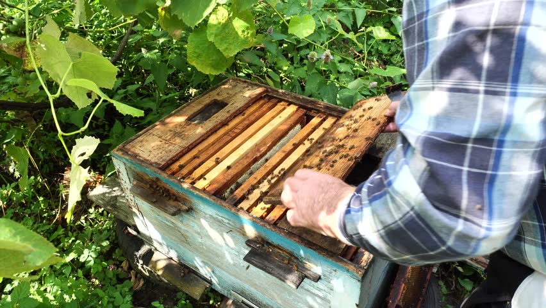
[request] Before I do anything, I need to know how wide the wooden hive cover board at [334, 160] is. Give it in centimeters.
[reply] Approximately 9.6cm.
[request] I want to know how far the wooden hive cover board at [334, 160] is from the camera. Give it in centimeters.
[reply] Approximately 101.2cm.
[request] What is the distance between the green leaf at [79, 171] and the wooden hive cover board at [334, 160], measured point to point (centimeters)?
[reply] Approximately 51.2cm.
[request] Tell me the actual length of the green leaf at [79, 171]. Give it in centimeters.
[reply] Approximately 12.8cm.
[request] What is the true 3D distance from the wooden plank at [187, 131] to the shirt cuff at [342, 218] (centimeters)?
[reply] Approximately 54.6cm.
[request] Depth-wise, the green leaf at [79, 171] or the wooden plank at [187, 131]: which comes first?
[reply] The green leaf.
